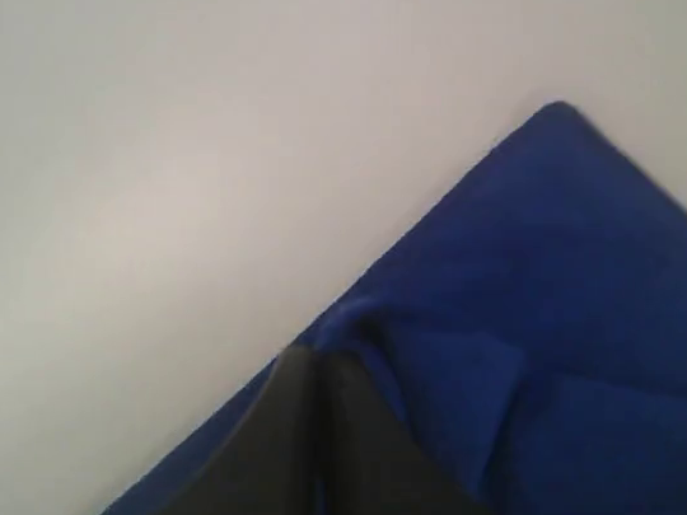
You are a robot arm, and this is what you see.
How far off is the surface at (196, 111) from whoever took this picture (inches)?
=> 9.6 inches
From the camera, how far is the surface at (363, 61) (inches)?
=> 10.0 inches
how far away is the surface at (187, 98) from the camera in this shot
Report lengths in inches.
=> 9.6 inches
What distance is there between the surface at (205, 169) and the surface at (640, 94) (inches)?
=> 6.9 inches
Give the depth of the surface at (64, 18) relative to the camera. Report lengths in inches.
=> 10.0 inches
How far off is the surface at (83, 256) from whoever took this picture (inches)?
=> 9.1 inches
